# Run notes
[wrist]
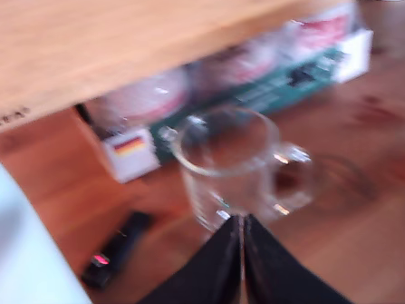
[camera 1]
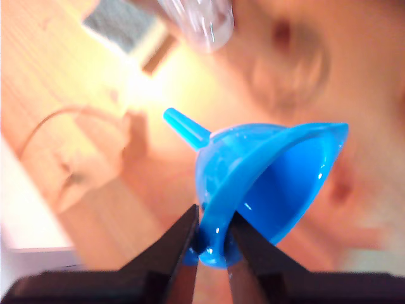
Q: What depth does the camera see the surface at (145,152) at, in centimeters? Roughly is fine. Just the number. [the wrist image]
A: 39
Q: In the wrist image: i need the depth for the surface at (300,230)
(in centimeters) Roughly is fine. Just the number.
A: 32
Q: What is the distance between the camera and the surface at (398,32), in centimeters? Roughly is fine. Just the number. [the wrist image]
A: 52
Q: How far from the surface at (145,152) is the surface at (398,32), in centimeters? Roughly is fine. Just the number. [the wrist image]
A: 37
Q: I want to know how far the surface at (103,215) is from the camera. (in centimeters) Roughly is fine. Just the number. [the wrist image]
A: 36
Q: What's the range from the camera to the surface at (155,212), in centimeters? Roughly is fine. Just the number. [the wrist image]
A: 36
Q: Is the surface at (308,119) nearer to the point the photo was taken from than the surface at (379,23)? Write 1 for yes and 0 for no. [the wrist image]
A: 1
